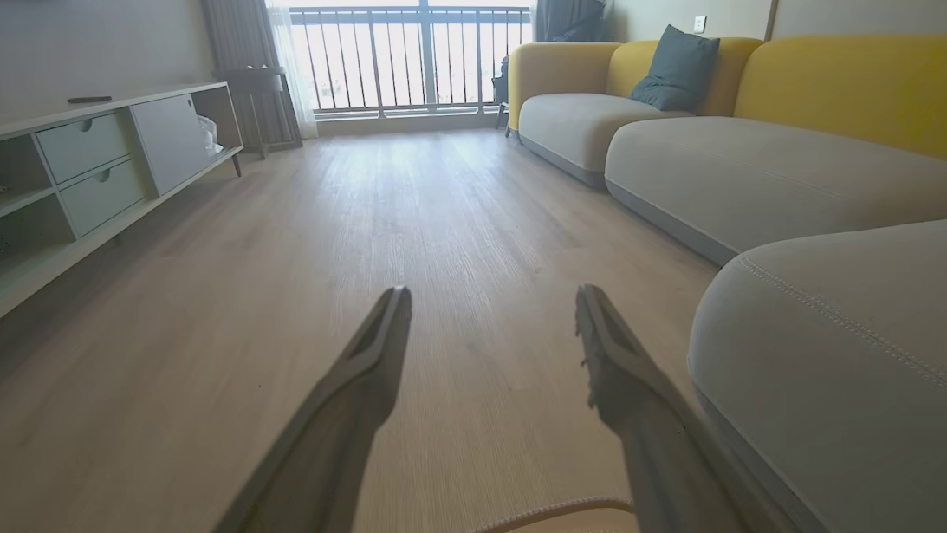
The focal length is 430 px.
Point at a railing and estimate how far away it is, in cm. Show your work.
Position in the image: (391, 57)
Edges: (411, 7), (411, 109)
Span in the image = 109 - 7 = 102 px
Real span ≈ 74.1 cm
Depth = focal length · real span / span in the image = 430 · 74.1 / 102 = 312.4 cm
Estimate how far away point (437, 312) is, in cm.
107.7
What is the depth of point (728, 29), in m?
1.963
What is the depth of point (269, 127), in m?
2.842
